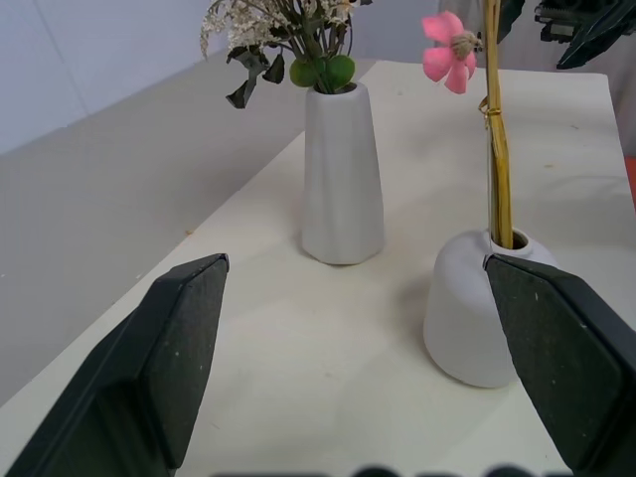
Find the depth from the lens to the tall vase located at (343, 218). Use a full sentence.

The tall vase located at (343, 218) appears at a camera distance of 31.9 centimetres.

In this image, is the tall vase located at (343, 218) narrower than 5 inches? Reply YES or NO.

YES

